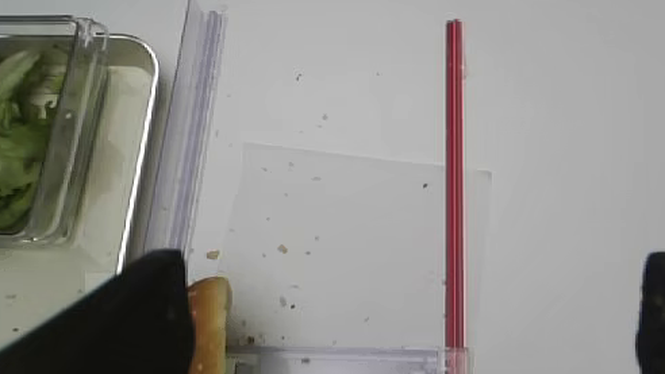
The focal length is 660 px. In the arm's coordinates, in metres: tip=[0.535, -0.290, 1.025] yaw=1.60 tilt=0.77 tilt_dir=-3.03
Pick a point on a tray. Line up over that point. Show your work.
Tray: pixel (29, 282)
Where the gripper would land: (448, 363)
Gap right in the picture ≈ -0.243 m
Gap up in the picture ≈ 0.043 m
Picture right, in the arm's axes = (cos(yaw), sin(yaw)) = (cos(1.60), sin(1.60)) = (-0.029, 1.000)
Picture up, in the arm's axes = (-sin(yaw), cos(yaw)) = (-1.000, -0.029)
Move = gap right × picture right + gap up × picture up = -0.243 × (-0.029, 1.000) + 0.043 × (-1.000, -0.029) = (-0.036, -0.244) m
Target = tip + move = (0.535, -0.290) + (-0.036, -0.244) = (0.499, -0.534) m
Length of the move = √((-0.036)² + (-0.244)²) = 0.247 m
Lined up before moving (within 0.02 m)? 0.247 ≥ 0.02, so no
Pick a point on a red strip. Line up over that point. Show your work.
Red strip: pixel (456, 292)
Where the gripper would land: (448, 363)
Gap right in the picture ≈ 0.004 m
Gap up in the picture ≈ 0.038 m
Picture right, in the arm's axes = (cos(yaw), sin(yaw)) = (cos(1.60), sin(1.60)) = (-0.029, 1.000)
Picture up, in the arm's axes = (-sin(yaw), cos(yaw)) = (-1.000, -0.029)
Move = gap right × picture right + gap up × picture up = 0.004 × (-0.029, 1.000) + 0.038 × (-1.000, -0.029) = (-0.038, 0.003) m
Target = tip + move = (0.535, -0.290) + (-0.038, 0.003) = (0.497, -0.287) m
Length of the move = √((-0.038)² + 0.003²) = 0.038 m
Lined up before moving (within 0.02 m)? 0.038 ≥ 0.02, so no
